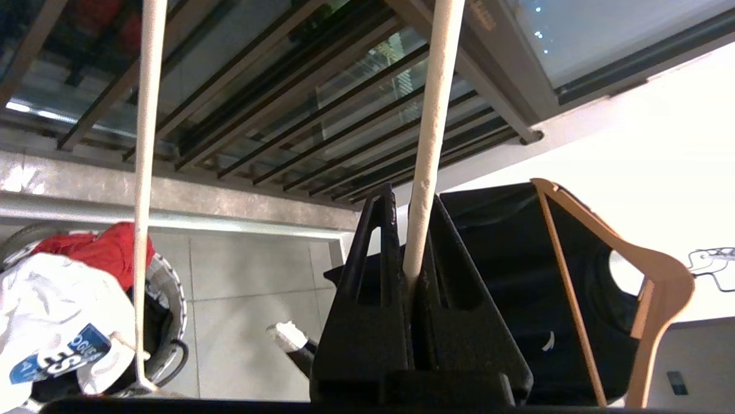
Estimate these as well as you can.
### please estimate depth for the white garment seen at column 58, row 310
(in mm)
665

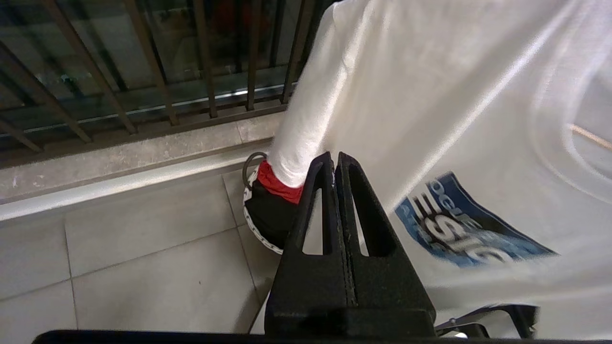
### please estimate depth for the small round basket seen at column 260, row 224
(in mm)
986

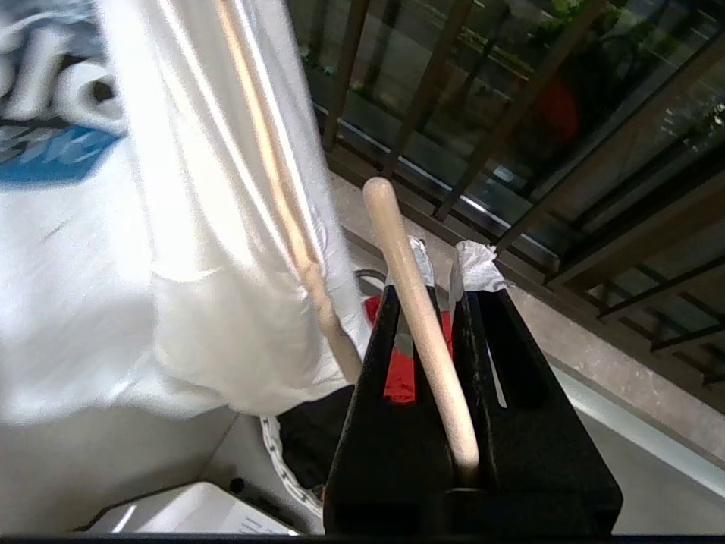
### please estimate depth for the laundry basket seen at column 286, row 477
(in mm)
759

